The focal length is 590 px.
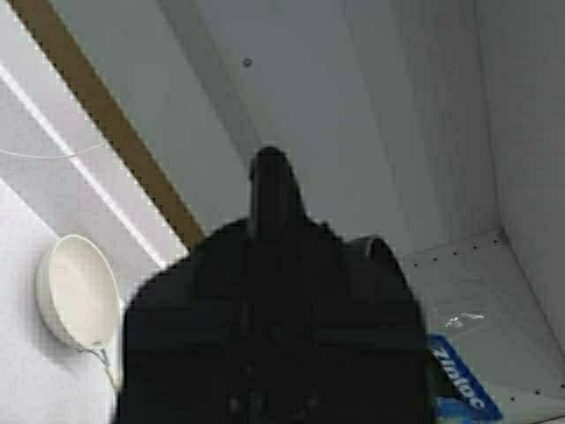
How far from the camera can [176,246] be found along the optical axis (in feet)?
2.81

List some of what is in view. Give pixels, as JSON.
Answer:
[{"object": "blue box", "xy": [459, 380]}]
